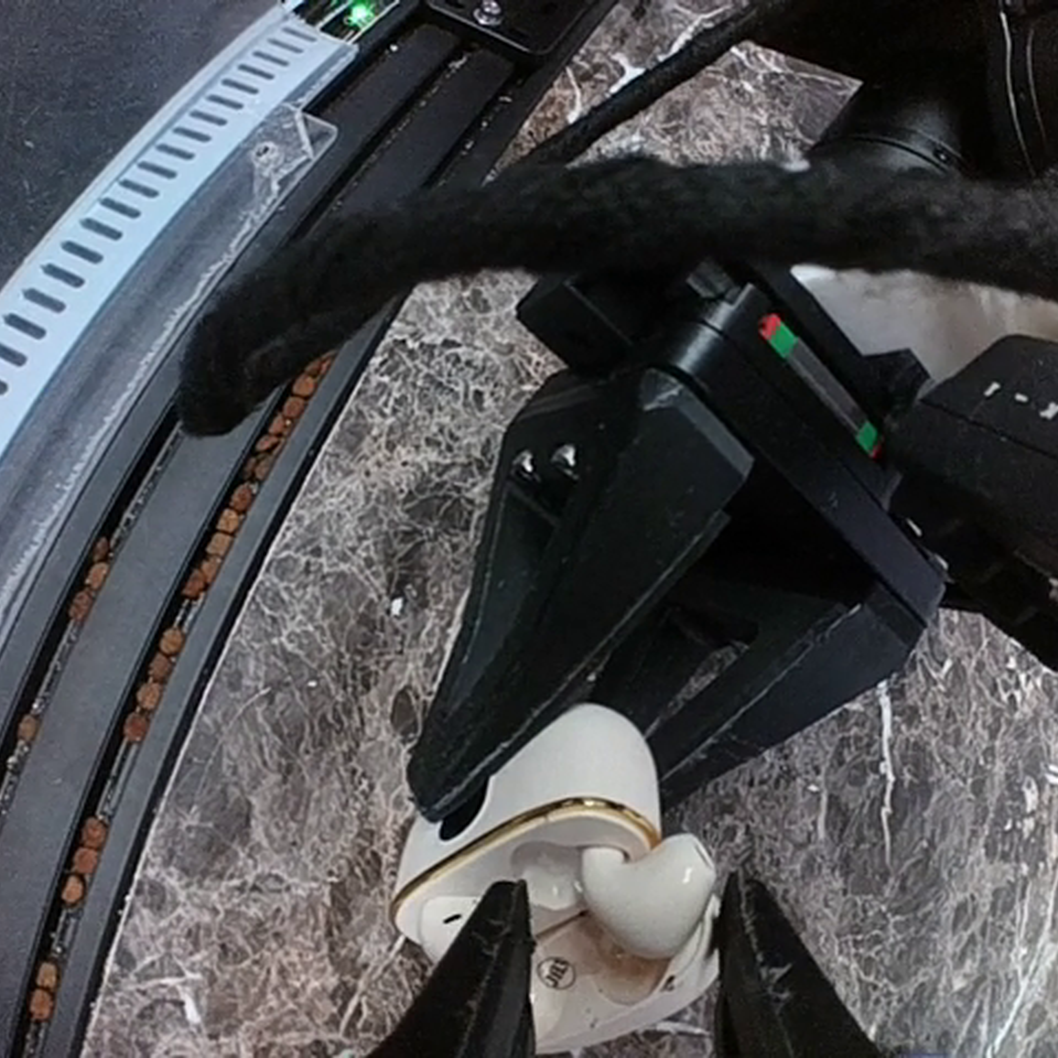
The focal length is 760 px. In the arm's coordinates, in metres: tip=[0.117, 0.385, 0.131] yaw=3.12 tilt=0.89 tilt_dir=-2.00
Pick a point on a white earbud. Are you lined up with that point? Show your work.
White earbud: at (646, 902)
Spot straight below the gripper: (625, 914)
Gap right in the picture ~ 0.002 m
Gap up in the picture ~ 0.001 m
Picture right, in the arm's axes = (cos(yaw), sin(yaw)) = (cos(3.12), sin(3.12)) = (-1.000, 0.022)
Picture up, in the arm's axes = (-sin(yaw), cos(yaw)) = (-0.022, -1.000)
Move = gap right * picture right + gap up * picture up = 0.002 * (-1.000, 0.022) + 0.001 * (-0.022, -1.000) = (-0.002, -0.001) m
New position = tip + move = (0.117, 0.385) + (-0.002, -0.001) = (0.115, 0.384) m
Length of the move = sqrt((-0.002)**2 + (-0.001)**2) = 0.002 m
Lined up (within 0.02 m)? 0.002 < 0.02, so yes
